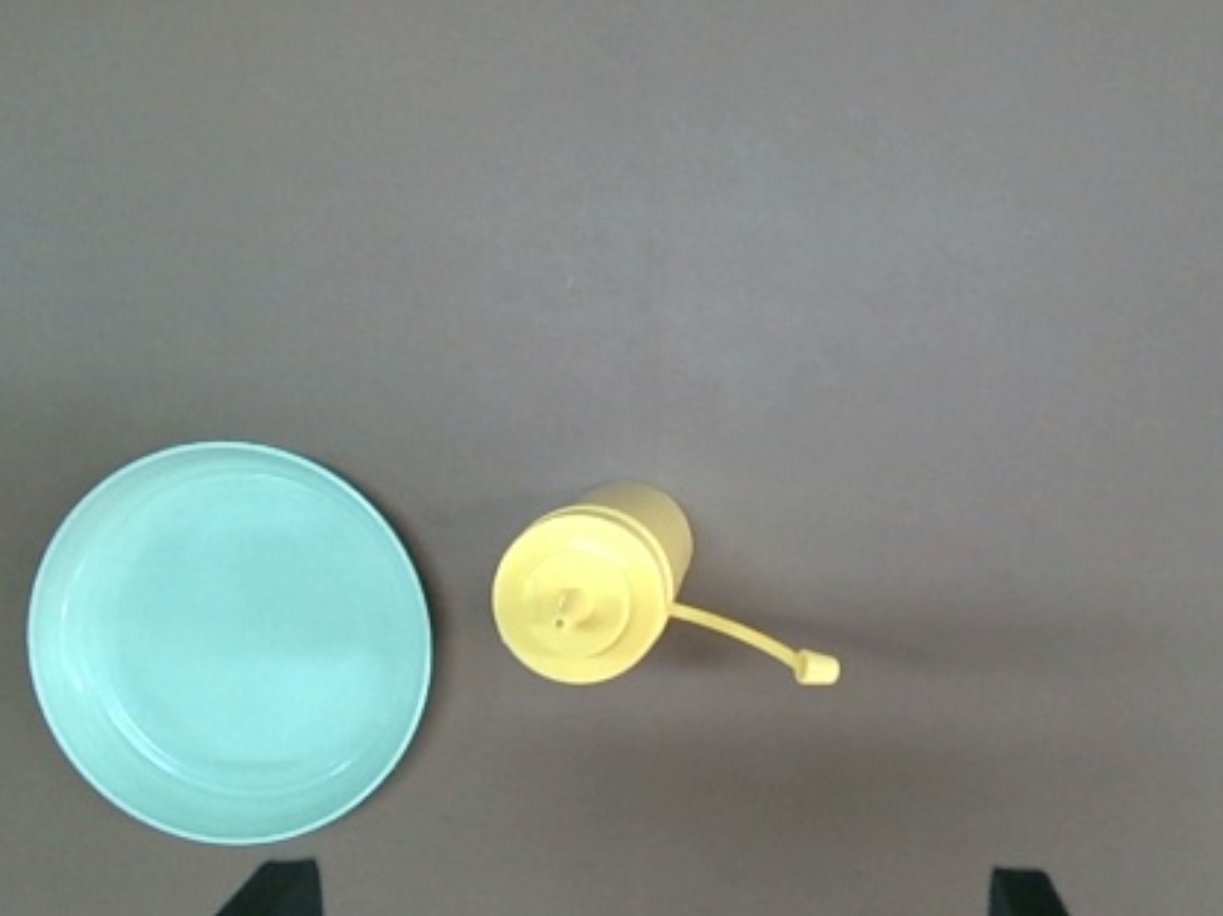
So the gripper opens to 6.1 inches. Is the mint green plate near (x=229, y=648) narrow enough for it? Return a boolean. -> false
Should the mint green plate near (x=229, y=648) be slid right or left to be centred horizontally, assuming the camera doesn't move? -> right
